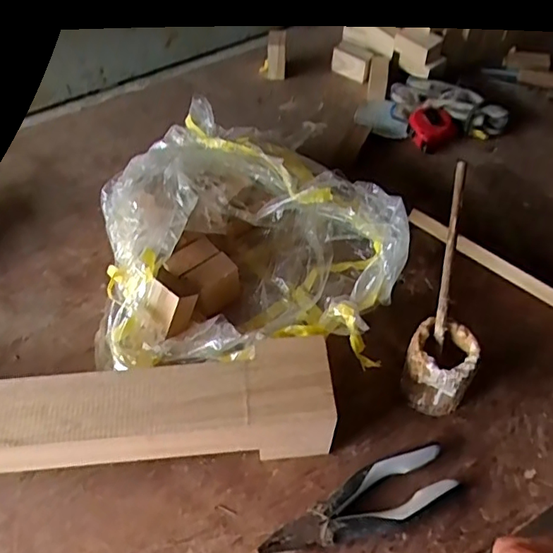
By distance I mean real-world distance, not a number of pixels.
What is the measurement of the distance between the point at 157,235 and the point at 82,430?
0.226 metres

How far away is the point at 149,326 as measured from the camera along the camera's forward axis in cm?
59.8

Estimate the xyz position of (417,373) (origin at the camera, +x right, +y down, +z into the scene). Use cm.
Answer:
(13.8, 9.5, 53.2)

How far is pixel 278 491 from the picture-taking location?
532mm

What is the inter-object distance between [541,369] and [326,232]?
0.293 metres

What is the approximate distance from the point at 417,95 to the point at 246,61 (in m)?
0.290

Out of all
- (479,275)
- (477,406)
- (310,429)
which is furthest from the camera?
(479,275)

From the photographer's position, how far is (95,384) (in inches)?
19.53

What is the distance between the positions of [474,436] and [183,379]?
0.306 metres

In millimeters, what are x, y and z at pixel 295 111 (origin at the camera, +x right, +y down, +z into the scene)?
(30, -255, 840)

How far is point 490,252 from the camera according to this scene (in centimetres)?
64.1

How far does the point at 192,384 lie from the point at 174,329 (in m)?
0.116

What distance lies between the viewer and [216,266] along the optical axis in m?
0.618

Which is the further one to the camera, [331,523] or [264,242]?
[264,242]

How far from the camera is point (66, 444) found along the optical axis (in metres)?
0.471

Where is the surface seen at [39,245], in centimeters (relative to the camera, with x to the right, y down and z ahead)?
(-31.1, -4.0, 71.7)

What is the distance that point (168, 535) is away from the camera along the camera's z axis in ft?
1.684

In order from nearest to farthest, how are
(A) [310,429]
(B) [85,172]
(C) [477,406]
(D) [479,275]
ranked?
(A) [310,429], (C) [477,406], (D) [479,275], (B) [85,172]

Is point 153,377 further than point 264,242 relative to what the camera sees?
No

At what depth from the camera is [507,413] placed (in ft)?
1.880

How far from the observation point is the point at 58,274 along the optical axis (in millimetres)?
693

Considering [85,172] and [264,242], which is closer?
[264,242]

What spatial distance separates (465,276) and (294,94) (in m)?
0.401
